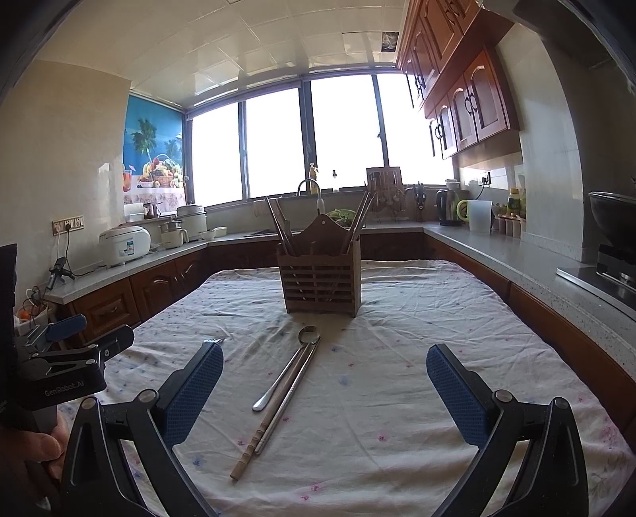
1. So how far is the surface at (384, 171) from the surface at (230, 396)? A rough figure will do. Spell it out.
one hundred seventy-one centimetres
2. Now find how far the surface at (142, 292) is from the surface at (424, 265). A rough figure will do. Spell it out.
one hundred twenty-five centimetres
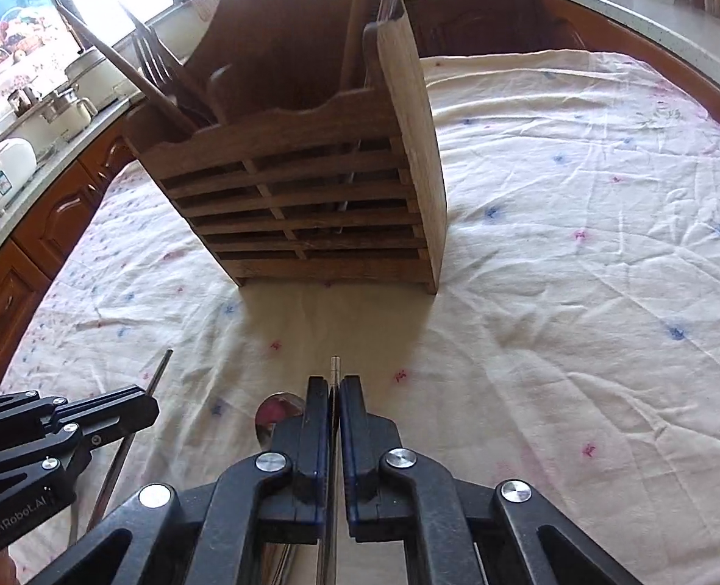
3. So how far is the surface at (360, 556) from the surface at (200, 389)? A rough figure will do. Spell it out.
thirteen centimetres
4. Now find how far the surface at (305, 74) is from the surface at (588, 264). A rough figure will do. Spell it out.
eighteen centimetres
